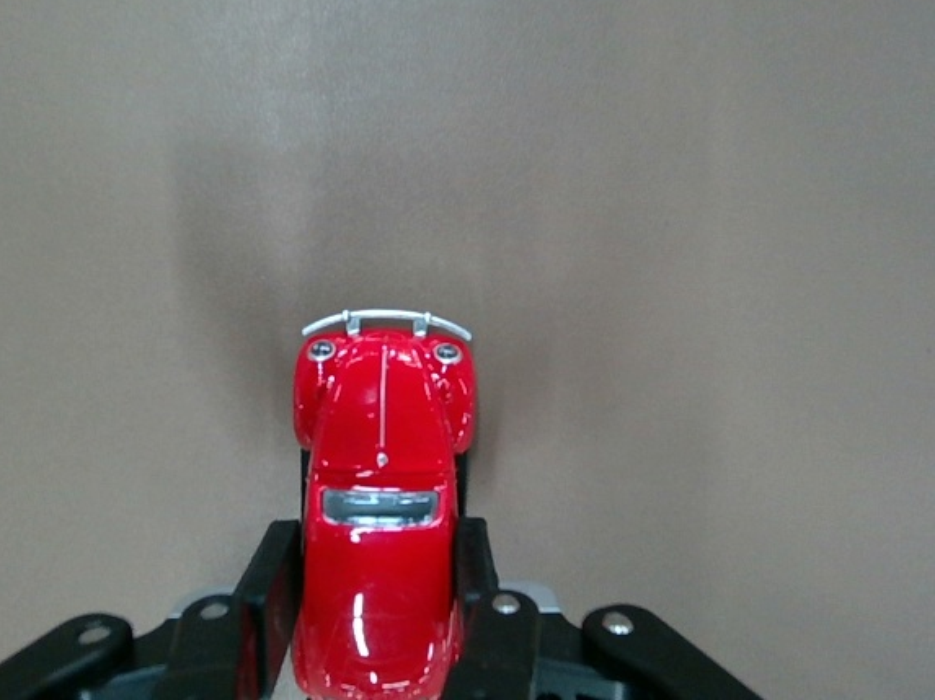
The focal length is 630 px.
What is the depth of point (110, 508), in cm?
17.3
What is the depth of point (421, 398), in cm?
14.3
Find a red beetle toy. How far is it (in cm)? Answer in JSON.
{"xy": [382, 394], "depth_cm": 14.2}
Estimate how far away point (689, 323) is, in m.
0.171
